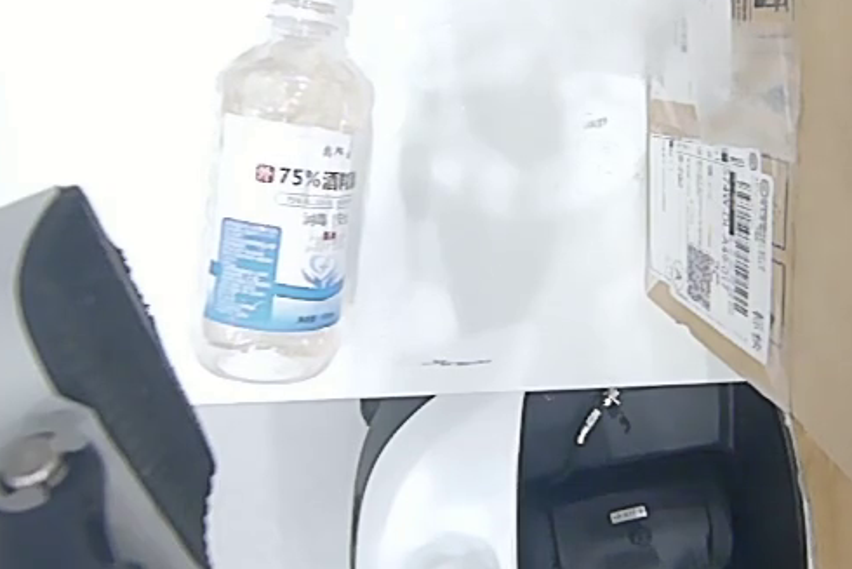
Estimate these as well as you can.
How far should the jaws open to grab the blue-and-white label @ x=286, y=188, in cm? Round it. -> 6 centimeters.
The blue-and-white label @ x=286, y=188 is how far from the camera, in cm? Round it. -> 35 centimeters.
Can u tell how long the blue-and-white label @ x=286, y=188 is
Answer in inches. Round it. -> 4 inches.
